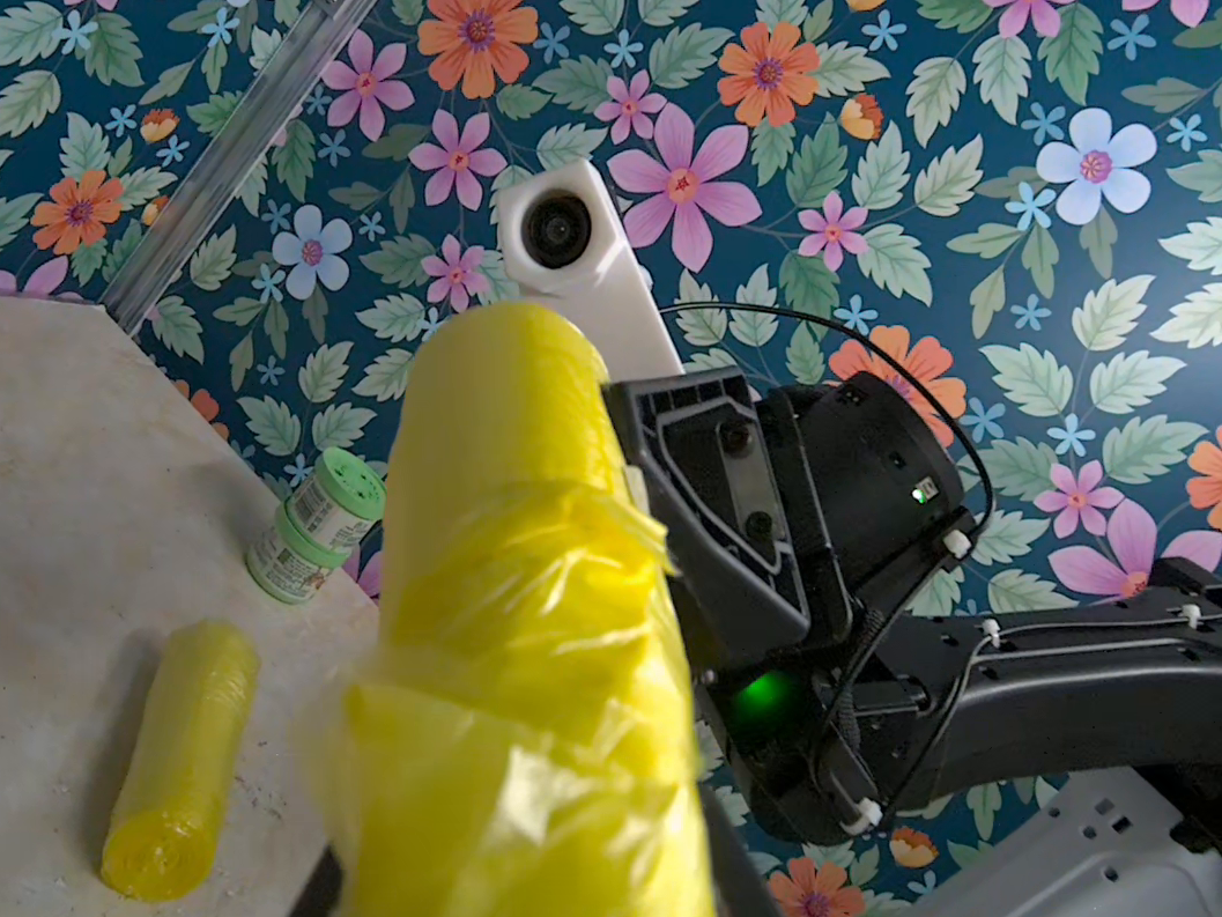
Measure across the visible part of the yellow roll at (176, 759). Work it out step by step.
Actual size ~ 5.0 cm
Opposite edges: (134, 749), (233, 774)
Size in pixels = sqrt((233 - 134)**2 + (774 - 749)**2) = 102 px
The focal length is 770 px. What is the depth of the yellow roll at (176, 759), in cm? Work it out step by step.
Depth = focal length * actual size / size in pixels = 770 * 5.0 / 102 = 37.7 cm
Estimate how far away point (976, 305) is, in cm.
68.0
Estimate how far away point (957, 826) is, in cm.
67.5
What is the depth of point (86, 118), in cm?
64.9
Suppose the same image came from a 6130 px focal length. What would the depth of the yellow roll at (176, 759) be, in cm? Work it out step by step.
Depth = focal length * actual size / size in pixels = 6130 * 5.0 / 102 = 300.5 cm
